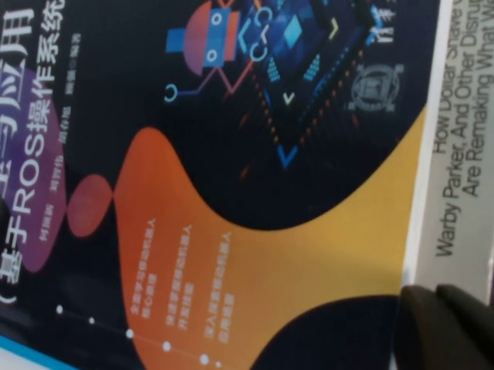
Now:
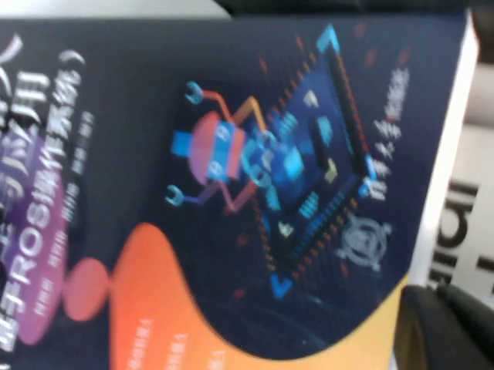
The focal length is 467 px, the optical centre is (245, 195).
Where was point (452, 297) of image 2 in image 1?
on the gripper
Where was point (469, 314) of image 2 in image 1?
on the gripper
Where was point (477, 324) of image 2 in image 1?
on the gripper
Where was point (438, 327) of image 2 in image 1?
on the gripper
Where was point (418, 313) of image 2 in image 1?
on the gripper
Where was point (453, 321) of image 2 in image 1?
on the gripper
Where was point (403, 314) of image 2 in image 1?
on the gripper
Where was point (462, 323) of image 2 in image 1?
on the gripper
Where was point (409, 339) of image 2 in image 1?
on the gripper
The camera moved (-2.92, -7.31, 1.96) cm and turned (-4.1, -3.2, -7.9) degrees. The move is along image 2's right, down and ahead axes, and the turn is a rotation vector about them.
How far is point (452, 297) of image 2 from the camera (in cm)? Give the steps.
Same point in image 1: it moves with the camera, so can't triangulate
Estimated depth: about 10.7 cm
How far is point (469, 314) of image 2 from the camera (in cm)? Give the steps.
Same point in image 1: it moves with the camera, so can't triangulate
Estimated depth: about 9.8 cm
